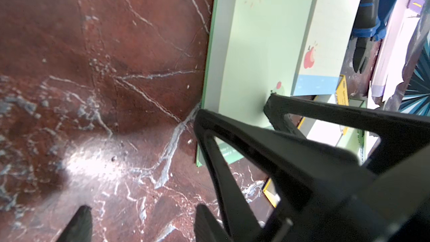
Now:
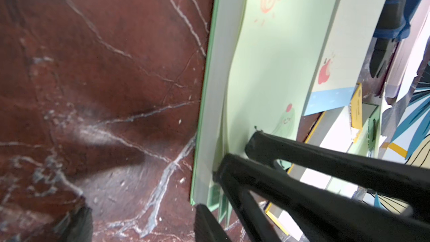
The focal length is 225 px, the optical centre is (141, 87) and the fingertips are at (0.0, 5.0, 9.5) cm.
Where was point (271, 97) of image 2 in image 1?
[262, 73]
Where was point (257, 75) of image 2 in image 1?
[250, 50]
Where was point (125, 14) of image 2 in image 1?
out of view
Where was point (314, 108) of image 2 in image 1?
[302, 90]
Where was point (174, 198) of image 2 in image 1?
[183, 157]
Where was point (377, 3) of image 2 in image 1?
[351, 3]
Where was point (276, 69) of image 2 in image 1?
[266, 47]
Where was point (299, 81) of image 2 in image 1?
[285, 62]
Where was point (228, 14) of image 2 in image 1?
out of view
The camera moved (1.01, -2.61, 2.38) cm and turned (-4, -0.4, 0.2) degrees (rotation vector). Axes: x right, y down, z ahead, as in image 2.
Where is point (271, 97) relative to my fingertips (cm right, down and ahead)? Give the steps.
Same point in image 1: (262, 73)
Lens distortion: small
Without the rotation = (262, 73) rotated by (4, 0.4, -0.2) degrees = (265, 57)
Parallax in y = 57 - 97 = -40 px
Pixels from centre = 57 - 87 = -30 px
Depth = (focal length · move down - pixels from centre · move ahead) / parallax = (225 · (-2.61) - (-30) · 2.38) / (-40) = (-587.25 - (-71.4)) / (-40) = -515.85 / (-40) = 12.9 cm
Right of the camera = (x - centre x) · depth / focal length = (271 - 141) · 12.9 / 225 = 7.5 cm
Down from the camera = (y - centre y) · depth / focal length = (97 - 87) · 12.9 / 225 = 0.6 cm
From the fingertips = (right, down, depth) - fingertips = (7.5, 0.6, 12.9) - (0.0, 5.0, 9.5) = (7.5, -4.4, 3.4) cm
Between the fingers? no
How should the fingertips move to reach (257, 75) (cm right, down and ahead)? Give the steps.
Same point in image 1: (250, 50)
Lens distortion: small
Without the rotation = (250, 50) rotated by (4, 0.4, -0.2) degrees = (253, 33)
Parallax in y = 33 - 75 = -42 px
Pixels from centre = 33 - 87 = -54 px
Depth = (focal length · move down - pixels from centre · move ahead) / parallax = (225 · (-2.61) - (-54) · 2.38) / (-42) = (-587.25 - (-128.52)) / (-42) = -458.73 / (-42) = 10.9 cm
Right of the camera = (x - centre x) · depth / focal length = (257 - 141) · 10.9 / 225 = 5.6 cm
Down from the camera = (y - centre y) · depth / focal length = (75 - 87) · 10.9 / 225 = -0.6 cm
From the fingertips = (right, down, depth) - fingertips = (5.6, -0.6, 10.9) - (0.0, 5.0, 9.5) = (5.6, -5.6, 1.4) cm
Between the fingers? no
